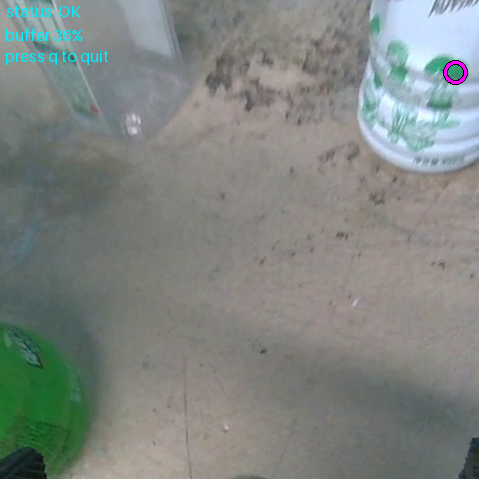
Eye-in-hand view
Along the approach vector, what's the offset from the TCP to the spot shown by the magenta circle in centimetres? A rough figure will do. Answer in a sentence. Depth-wise, along the approach, the spot shown by the magenta circle lies in front of the fingers by 13 cm.
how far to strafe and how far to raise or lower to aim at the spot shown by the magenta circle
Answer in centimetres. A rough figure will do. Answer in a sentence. Getting the TCP in line with the spot shown by the magenta circle takes 7 cm to the right and 6 cm up.
